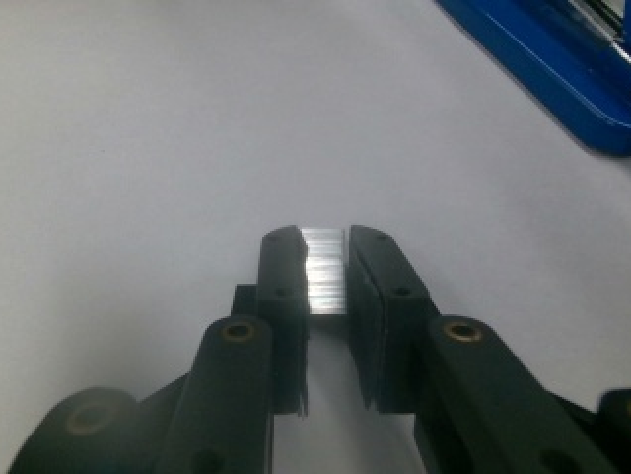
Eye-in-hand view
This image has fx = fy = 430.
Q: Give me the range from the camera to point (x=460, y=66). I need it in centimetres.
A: approx. 15.8 cm
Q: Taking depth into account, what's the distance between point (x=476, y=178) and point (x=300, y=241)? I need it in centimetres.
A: approx. 6.7 cm
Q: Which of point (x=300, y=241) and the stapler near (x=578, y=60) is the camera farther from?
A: the stapler near (x=578, y=60)
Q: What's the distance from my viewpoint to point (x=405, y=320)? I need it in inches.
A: approx. 2.9 in
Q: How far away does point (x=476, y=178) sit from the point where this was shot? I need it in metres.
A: approx. 0.133 m
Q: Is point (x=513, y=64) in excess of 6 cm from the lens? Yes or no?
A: yes
